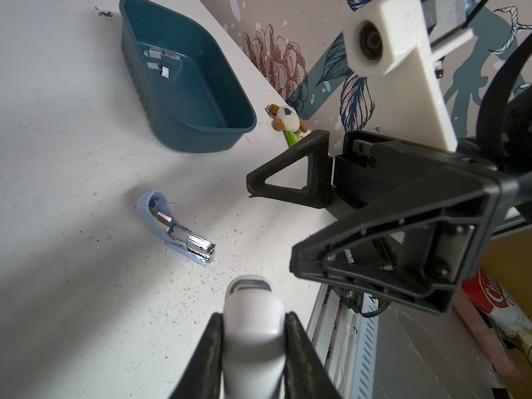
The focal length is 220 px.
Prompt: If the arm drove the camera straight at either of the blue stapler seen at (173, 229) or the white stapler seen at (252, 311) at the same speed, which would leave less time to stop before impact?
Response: the white stapler

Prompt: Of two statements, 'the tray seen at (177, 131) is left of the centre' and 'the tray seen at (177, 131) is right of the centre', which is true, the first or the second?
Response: the first

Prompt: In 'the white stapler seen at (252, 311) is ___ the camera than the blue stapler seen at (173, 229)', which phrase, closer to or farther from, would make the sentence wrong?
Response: farther from

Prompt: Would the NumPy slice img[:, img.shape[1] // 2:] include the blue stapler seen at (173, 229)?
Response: no

